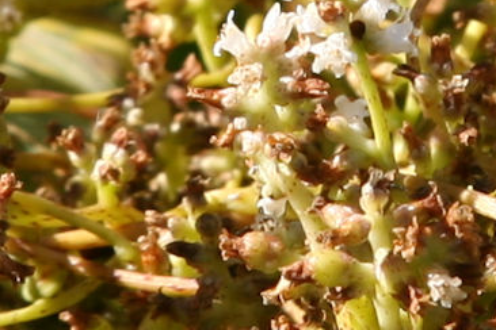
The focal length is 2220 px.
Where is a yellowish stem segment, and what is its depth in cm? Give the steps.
Location: (77, 222)
Edges: (14, 192), (138, 253)
Apparent span = sqrt((138 - 14)^2 + (253 - 192)^2) = 138 px
Actual span: about 1.5 cm
Depth = focal length * actual span / apparent span = 2220 * 1.5 / 138 = 24.1 cm
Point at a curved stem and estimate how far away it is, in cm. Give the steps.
Location: (374, 107)
Edges: (355, 41), (389, 168)
Apparent span = sqrt((389 - 355)^2 + (168 - 41)^2) = 131 px
Actual span: about 1.3 cm
Depth = focal length * actual span / apparent span = 2220 * 1.3 / 131 = 22.0 cm
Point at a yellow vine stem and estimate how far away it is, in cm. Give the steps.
Location: (113, 273)
Edges: (10, 246), (195, 294)
Apparent span = sqrt((195 - 10)^2 + (294 - 246)^2) = 191 px
Actual span: about 2.0 cm
Depth = focal length * actual span / apparent span = 2220 * 2.0 / 191 = 23.2 cm
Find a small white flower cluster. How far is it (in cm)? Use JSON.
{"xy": [319, 12], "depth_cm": 20.7}
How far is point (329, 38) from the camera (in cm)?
20.7
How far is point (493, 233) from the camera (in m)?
0.219
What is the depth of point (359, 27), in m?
0.209
